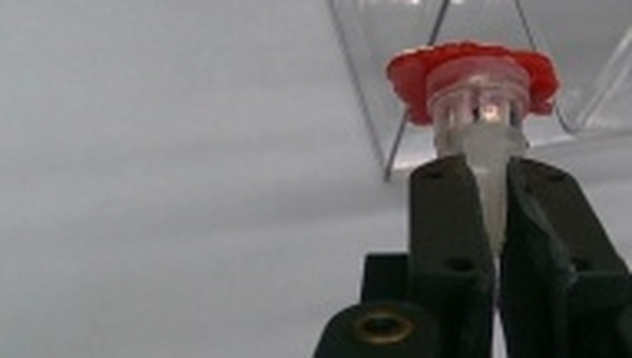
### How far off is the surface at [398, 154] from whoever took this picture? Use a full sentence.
From the viewpoint of this photo, the surface at [398, 154] is 26.7 centimetres away.

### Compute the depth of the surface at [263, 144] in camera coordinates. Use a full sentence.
The distance between the camera and the surface at [263, 144] comes out to 26.5 centimetres.

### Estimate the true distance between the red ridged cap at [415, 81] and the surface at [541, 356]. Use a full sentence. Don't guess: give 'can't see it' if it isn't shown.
Measured in 3D, the distance from the red ridged cap at [415, 81] to the surface at [541, 356] is 6.6 centimetres.

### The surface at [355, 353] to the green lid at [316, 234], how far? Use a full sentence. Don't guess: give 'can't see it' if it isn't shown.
can't see it

